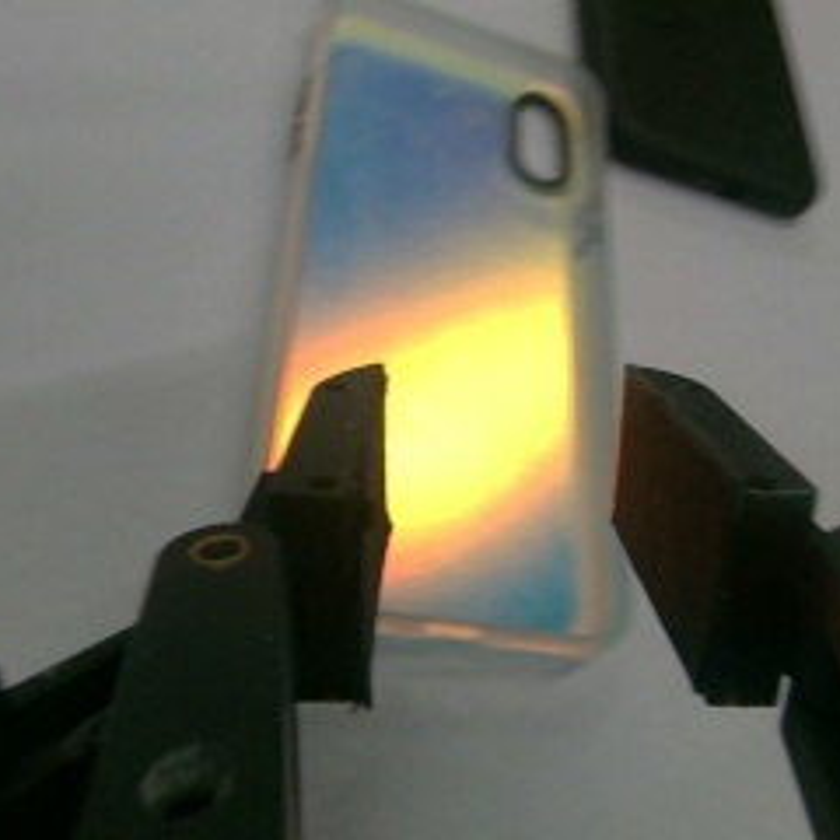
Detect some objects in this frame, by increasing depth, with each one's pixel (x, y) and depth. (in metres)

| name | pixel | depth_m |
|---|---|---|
| iridescent phone case | [446, 229] | 0.173 |
| black phone case | [701, 92] | 0.215 |

